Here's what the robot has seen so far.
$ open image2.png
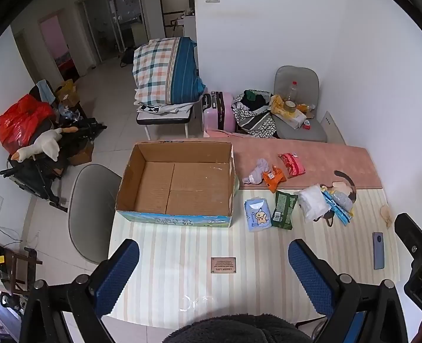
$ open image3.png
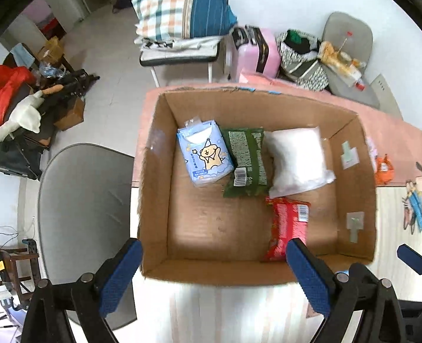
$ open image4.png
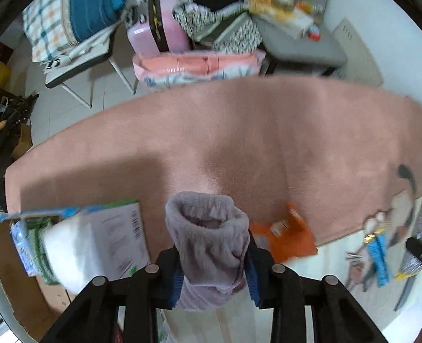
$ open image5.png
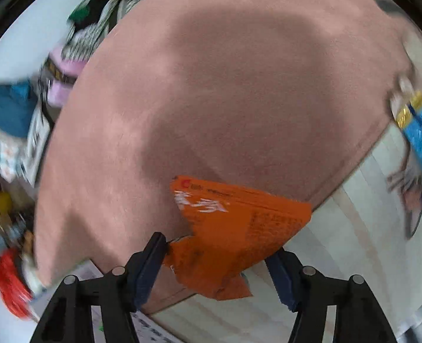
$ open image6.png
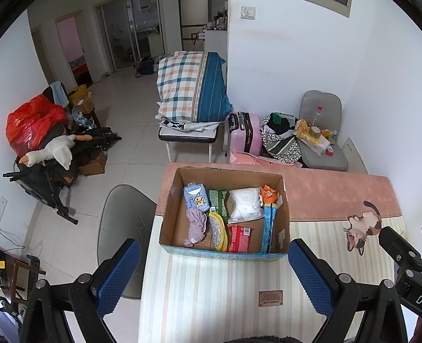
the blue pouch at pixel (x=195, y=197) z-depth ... 58.7 cm
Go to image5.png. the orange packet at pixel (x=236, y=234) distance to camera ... 7.9 cm
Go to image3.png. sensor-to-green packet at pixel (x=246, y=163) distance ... 27.8 cm
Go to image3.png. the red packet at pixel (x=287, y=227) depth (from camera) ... 25.6 cm
